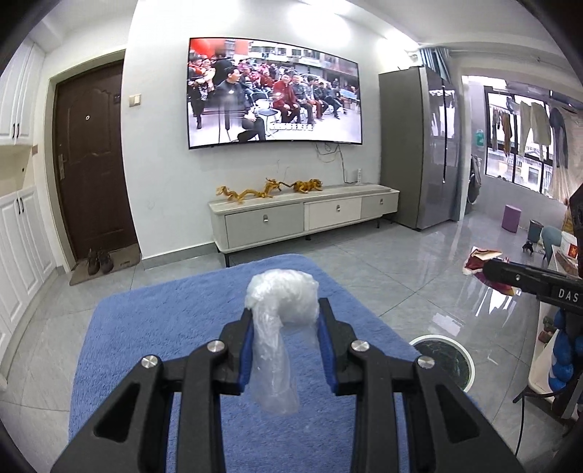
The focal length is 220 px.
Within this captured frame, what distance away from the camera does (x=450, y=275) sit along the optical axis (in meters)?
1.318

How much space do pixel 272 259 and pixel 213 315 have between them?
245mm

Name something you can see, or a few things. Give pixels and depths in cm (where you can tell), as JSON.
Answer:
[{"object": "blue mat", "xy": [145, 327], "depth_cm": 36.3}, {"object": "wall TV", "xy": [273, 91], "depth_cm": 140.2}, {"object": "white TV cabinet", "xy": [302, 215], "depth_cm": 166.7}, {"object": "crumpled clear plastic wrap", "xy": [280, 302]}, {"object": "grey fridge", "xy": [418, 145], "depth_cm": 177.3}, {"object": "brown door", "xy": [91, 163]}]

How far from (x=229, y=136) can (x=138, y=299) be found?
4.284 feet

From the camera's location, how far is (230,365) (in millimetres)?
70

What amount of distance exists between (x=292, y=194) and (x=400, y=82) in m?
1.721

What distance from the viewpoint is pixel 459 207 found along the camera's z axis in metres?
2.318

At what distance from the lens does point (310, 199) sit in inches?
65.32

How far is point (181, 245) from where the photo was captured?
1.594 meters

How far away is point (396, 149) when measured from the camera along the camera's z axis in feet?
6.637

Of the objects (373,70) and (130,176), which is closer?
(130,176)

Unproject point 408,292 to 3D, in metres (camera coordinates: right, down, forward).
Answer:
(0.722, 0.288, 1.194)

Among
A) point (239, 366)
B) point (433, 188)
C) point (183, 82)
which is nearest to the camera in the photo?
point (239, 366)

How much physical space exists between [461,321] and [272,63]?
2137 millimetres

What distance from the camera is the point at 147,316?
1.292ft

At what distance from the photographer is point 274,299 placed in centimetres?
11.1

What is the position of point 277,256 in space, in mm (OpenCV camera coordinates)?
(-32, 33, 622)

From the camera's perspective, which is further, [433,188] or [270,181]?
[433,188]
